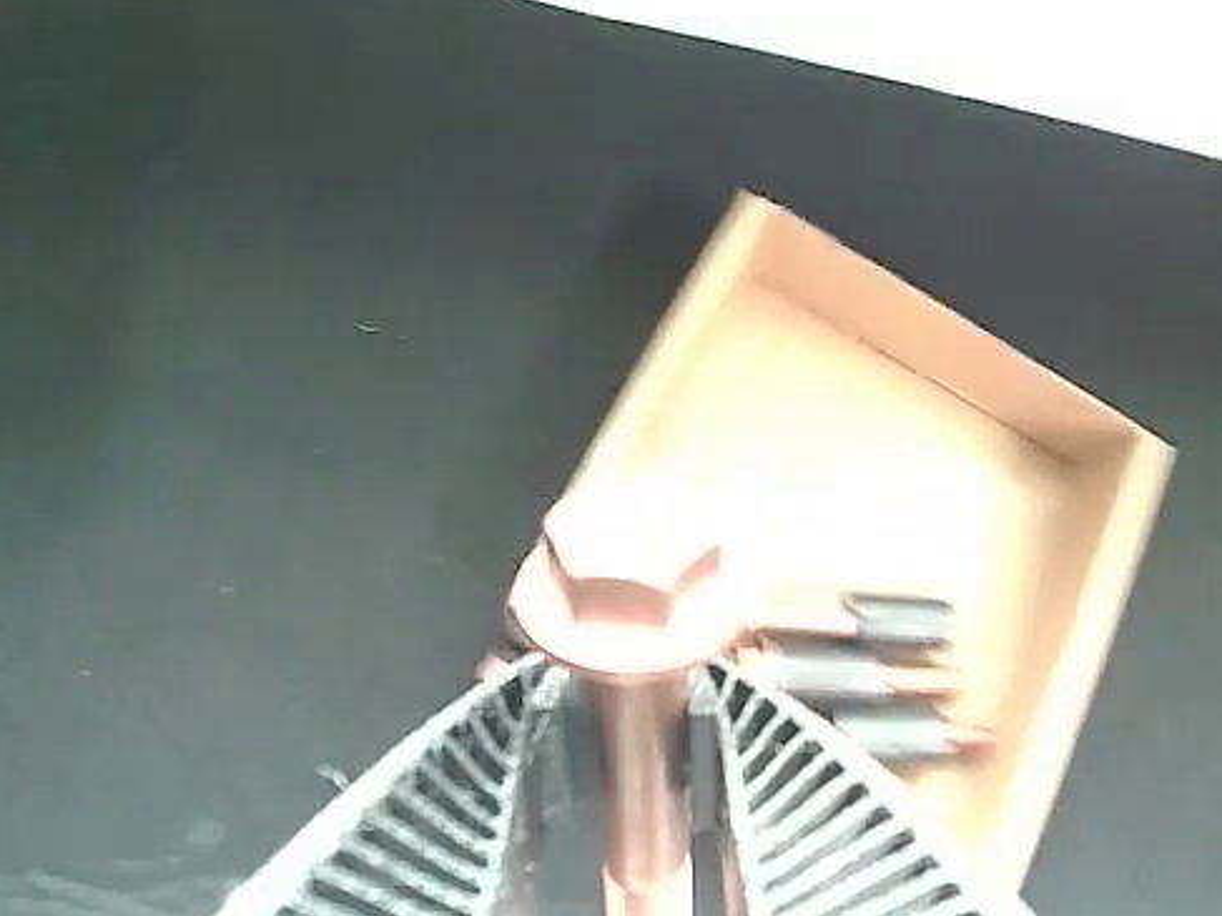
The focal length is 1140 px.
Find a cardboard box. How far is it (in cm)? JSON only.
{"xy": [892, 450], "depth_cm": 38.3}
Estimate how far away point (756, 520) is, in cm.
36.4
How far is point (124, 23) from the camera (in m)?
0.36
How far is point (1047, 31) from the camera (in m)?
0.41
